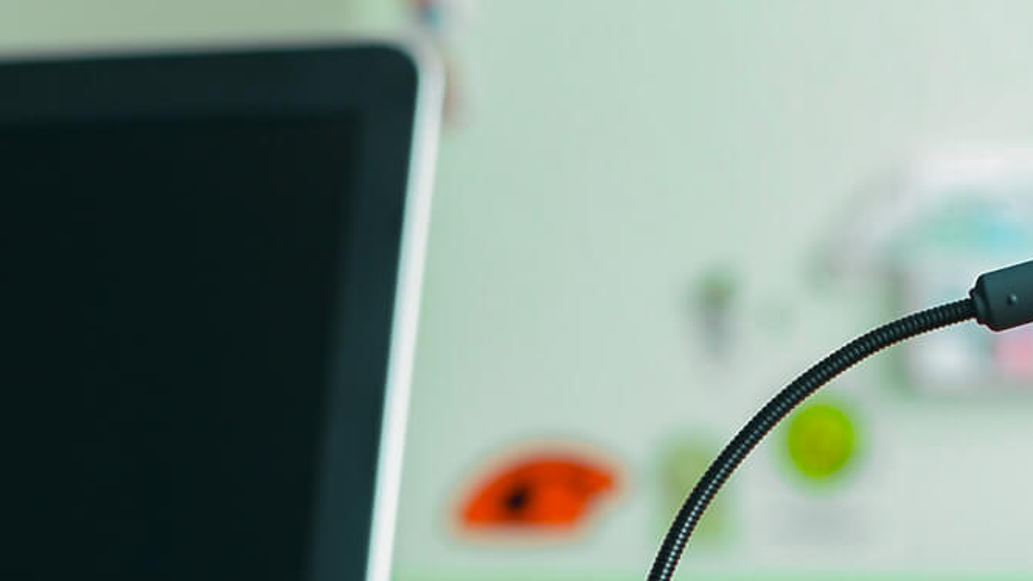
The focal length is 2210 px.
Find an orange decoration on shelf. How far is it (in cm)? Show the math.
Location: (538, 494)
Edge pixels: (459, 511), (615, 479)
Apparent size = sqrt((615 - 459)^2 + (511 - 479)^2) = 159 px
Real size ≈ 9.1 cm
Depth = focal length * real size / apparent size = 2210 * 9.1 / 159 = 126.5 cm
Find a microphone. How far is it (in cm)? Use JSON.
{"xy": [980, 305], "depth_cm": 40.4}
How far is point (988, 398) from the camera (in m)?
1.21
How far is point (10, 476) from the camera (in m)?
0.49
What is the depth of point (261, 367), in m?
0.49
